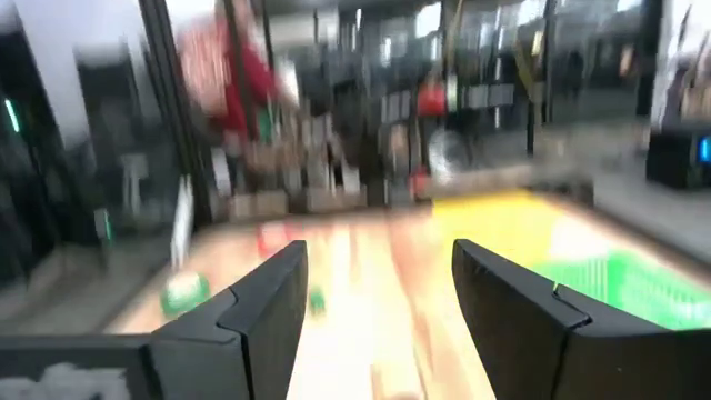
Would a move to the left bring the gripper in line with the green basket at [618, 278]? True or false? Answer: False
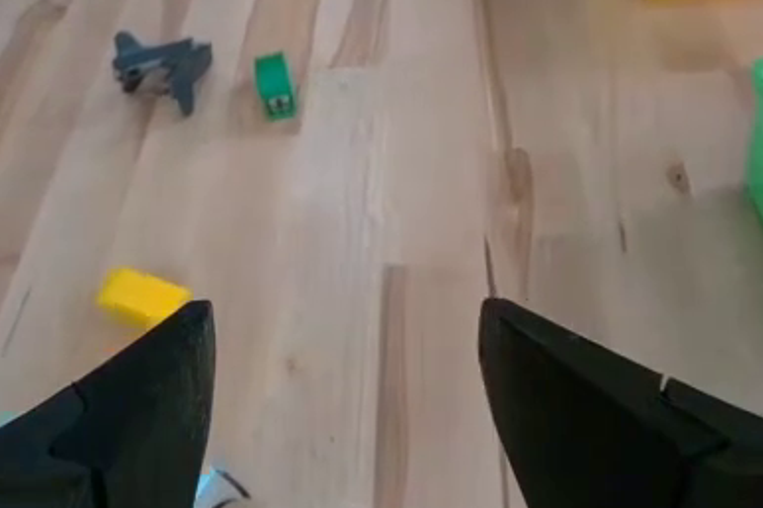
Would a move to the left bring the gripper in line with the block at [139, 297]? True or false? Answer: True
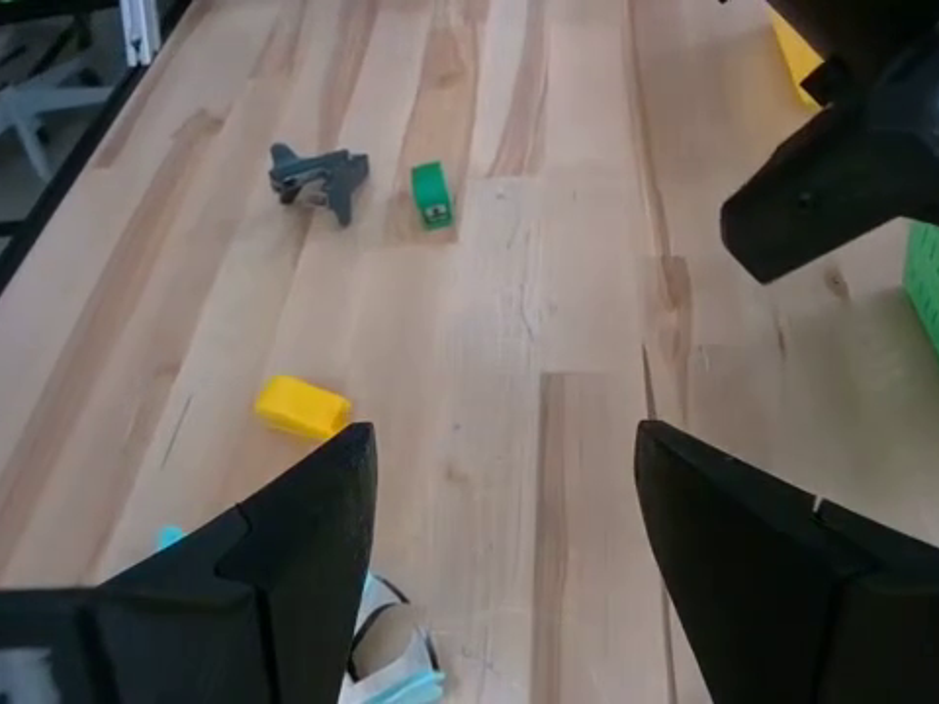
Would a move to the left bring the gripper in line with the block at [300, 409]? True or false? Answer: True
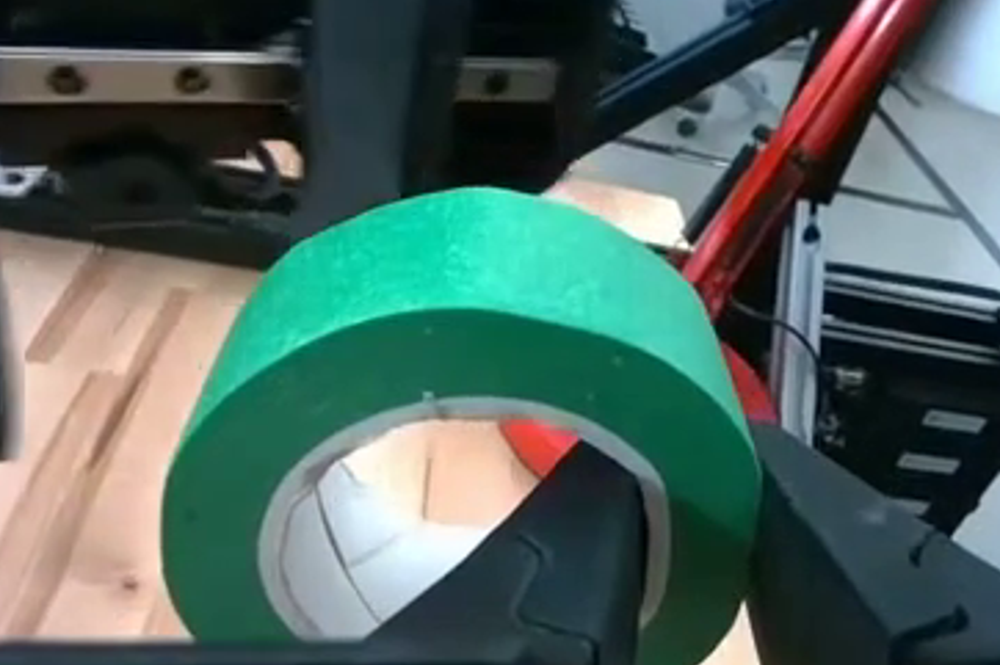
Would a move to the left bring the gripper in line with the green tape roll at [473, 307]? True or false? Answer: True
